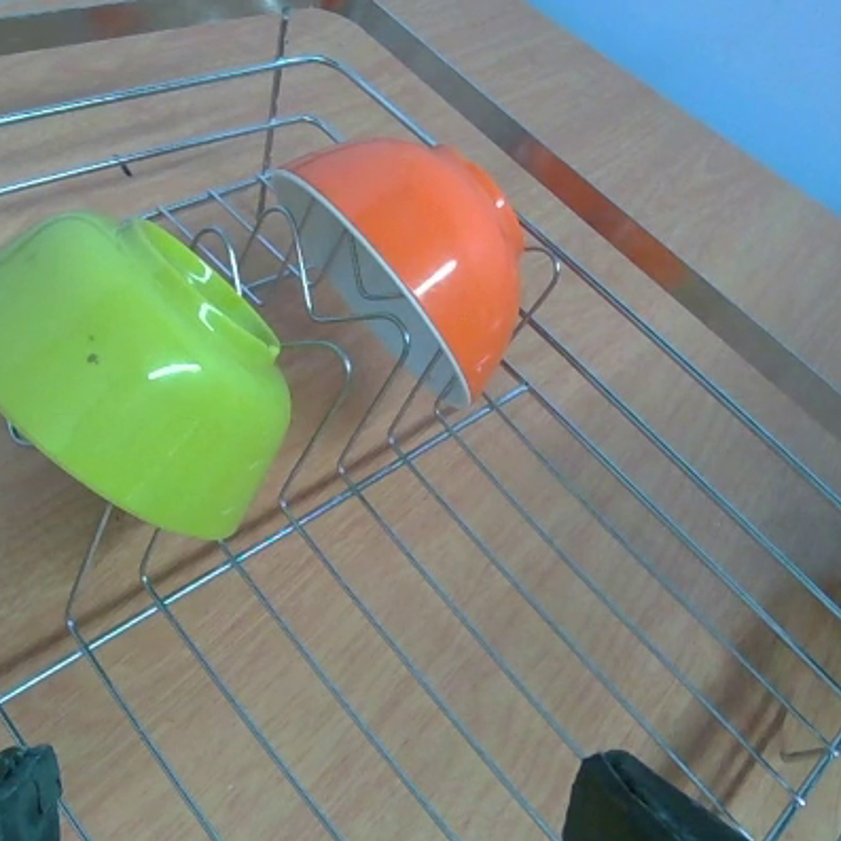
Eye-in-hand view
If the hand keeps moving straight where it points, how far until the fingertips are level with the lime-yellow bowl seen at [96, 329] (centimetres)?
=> 13.9 cm in the pointing direction.
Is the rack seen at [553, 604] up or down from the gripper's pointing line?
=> It's down.
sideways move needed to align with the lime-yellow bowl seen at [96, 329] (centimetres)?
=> Around 5.8 cm left.
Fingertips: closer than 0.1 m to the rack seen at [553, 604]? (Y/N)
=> N
